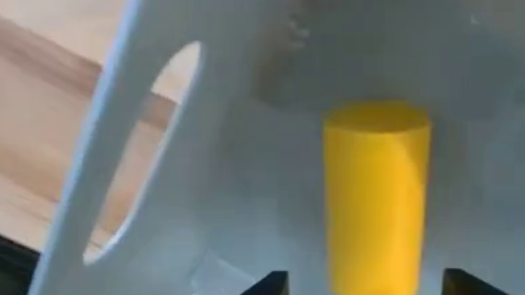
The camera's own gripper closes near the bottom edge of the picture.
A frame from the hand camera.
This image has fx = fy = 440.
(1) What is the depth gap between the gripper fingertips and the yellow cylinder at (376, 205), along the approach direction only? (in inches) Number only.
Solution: 0.9
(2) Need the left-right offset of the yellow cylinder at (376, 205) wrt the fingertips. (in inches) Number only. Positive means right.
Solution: +0.1
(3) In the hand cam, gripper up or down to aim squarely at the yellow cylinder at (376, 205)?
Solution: up
